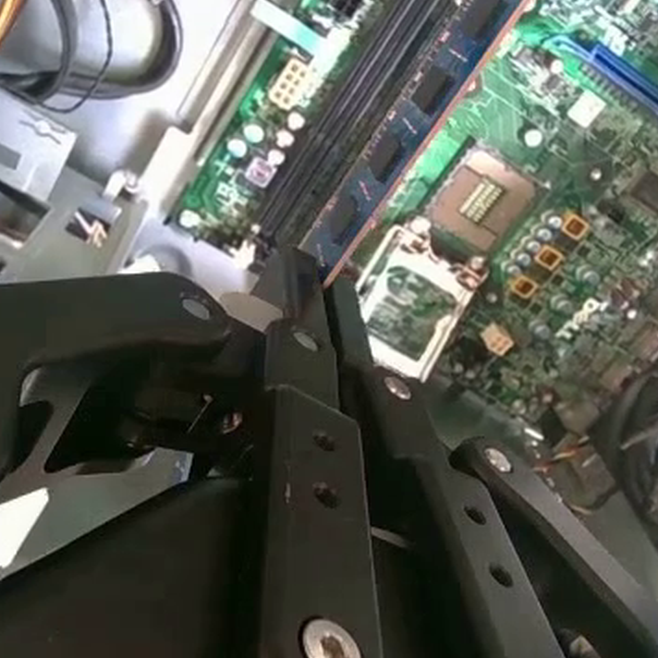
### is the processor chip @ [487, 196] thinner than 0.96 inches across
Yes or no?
No.

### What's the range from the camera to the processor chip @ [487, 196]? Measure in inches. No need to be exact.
13 inches.

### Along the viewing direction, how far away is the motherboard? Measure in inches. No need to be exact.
13 inches.

